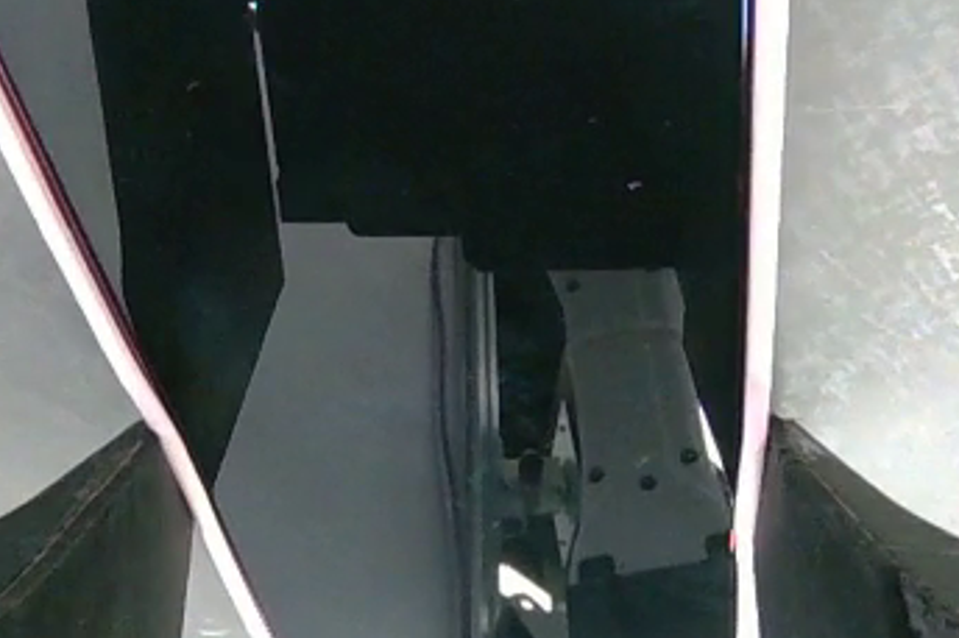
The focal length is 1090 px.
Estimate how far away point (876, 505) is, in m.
0.109
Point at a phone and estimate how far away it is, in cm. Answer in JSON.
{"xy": [363, 12], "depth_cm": 10.3}
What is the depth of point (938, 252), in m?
0.130
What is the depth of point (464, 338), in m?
0.128
